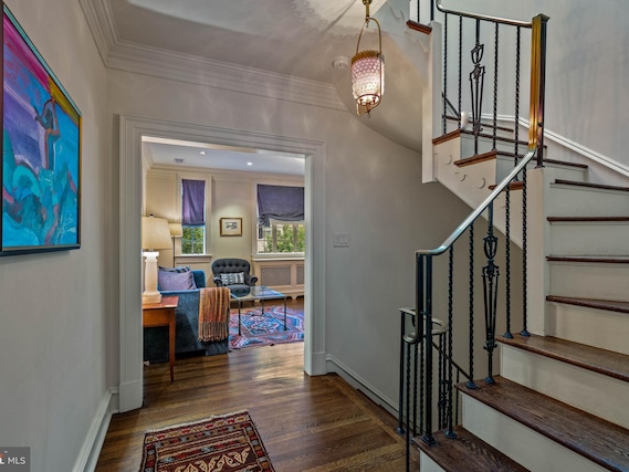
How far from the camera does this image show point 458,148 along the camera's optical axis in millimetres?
2053

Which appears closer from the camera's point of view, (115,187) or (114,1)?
(114,1)

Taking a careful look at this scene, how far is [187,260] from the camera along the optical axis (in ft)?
20.4

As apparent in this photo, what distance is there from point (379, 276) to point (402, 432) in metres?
1.38

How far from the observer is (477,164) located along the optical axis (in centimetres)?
195

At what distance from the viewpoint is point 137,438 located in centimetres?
201

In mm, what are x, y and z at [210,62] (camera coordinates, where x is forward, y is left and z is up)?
(2530, 831, 1384)

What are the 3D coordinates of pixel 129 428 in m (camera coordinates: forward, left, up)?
(2.12, 1.24, -1.29)

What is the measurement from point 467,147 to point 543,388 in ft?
4.67

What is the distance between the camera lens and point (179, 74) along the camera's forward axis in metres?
2.48

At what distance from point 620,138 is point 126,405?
3.81 metres

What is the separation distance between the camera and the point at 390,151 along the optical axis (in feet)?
10.6

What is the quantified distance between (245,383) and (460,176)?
2.41 meters

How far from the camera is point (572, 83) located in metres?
2.33

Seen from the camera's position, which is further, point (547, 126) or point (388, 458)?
point (547, 126)

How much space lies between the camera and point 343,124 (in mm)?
3054

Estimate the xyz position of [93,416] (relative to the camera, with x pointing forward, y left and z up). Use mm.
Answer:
(1840, 1296, -1055)

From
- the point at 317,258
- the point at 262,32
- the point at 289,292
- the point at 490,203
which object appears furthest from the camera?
the point at 289,292

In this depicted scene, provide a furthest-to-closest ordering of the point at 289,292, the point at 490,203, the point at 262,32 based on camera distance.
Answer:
the point at 289,292 → the point at 262,32 → the point at 490,203

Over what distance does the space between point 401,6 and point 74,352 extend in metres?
2.80

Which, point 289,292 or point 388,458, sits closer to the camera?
point 388,458

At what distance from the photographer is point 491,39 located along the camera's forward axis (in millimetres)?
2874

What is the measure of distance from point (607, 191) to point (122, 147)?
3168 mm
